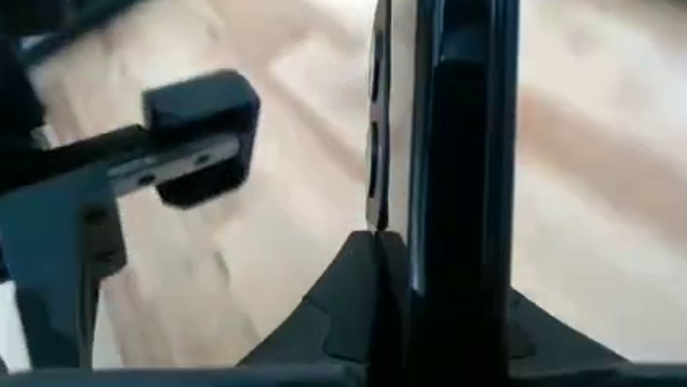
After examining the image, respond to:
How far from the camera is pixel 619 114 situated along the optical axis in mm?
247

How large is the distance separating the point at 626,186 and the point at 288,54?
0.774 ft

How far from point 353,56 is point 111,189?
0.705 feet

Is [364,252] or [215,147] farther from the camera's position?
[215,147]

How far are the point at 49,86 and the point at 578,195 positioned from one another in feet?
1.41

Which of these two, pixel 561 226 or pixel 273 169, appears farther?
pixel 273 169

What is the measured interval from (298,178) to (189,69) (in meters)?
0.17

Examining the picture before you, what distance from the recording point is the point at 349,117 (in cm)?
30.5

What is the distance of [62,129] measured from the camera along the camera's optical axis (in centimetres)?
39.8

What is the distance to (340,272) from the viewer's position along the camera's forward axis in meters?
0.08

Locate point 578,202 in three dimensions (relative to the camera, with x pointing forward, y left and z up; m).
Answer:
(0.226, -0.102, -0.004)

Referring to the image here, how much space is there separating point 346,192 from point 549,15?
0.16 m

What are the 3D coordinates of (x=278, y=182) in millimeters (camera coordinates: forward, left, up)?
(291, 36, 6)

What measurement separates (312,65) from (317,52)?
0.045ft

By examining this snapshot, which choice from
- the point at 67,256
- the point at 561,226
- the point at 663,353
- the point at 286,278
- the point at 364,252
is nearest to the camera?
the point at 364,252

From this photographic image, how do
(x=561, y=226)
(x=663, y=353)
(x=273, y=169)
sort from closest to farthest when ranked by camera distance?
(x=663, y=353), (x=561, y=226), (x=273, y=169)

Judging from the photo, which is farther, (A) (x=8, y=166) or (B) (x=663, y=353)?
(B) (x=663, y=353)

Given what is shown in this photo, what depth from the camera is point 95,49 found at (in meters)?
0.47

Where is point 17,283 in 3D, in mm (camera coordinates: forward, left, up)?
(146, 90, -25)

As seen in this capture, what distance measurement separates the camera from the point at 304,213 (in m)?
0.27

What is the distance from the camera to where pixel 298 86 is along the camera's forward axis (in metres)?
0.34

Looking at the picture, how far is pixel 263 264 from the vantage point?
0.26 meters

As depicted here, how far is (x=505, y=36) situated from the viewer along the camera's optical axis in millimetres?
60
